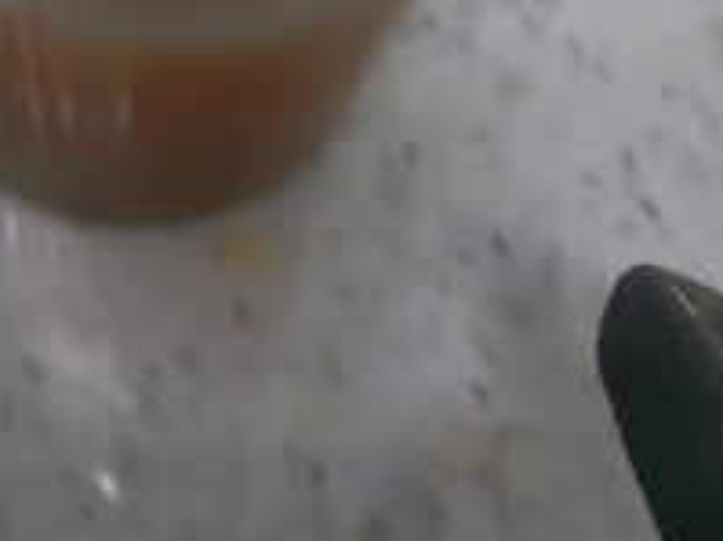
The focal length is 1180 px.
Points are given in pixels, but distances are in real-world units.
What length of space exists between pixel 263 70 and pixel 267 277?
53 mm

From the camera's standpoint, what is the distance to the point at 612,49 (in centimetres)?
19.8

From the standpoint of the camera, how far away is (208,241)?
0.567ft

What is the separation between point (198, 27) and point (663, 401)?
5.8 centimetres

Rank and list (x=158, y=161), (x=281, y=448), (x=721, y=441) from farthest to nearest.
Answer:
(x=281, y=448), (x=158, y=161), (x=721, y=441)

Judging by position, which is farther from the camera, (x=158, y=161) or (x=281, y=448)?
(x=281, y=448)

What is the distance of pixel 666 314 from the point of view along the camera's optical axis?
0.412 feet

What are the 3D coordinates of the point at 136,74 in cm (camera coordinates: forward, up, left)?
(11.9, 2.0, 2.3)

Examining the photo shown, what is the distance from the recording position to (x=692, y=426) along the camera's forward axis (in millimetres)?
119

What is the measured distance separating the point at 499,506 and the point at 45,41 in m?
0.093

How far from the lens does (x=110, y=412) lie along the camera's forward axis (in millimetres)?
161

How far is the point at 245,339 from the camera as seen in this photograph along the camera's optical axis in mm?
169

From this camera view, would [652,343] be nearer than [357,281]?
Yes

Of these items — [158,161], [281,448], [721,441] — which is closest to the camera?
[721,441]

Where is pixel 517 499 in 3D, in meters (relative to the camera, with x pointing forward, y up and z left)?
(0.171, -0.032, -0.020)

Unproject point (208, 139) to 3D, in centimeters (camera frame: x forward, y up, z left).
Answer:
(13.8, 1.5, 1.8)

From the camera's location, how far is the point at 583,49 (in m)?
0.197

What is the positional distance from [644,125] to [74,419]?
9.7 centimetres

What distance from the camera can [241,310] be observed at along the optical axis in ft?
0.559

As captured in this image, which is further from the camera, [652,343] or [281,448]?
[281,448]

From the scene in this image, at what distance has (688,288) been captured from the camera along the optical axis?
0.411ft

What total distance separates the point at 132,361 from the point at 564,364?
62 millimetres
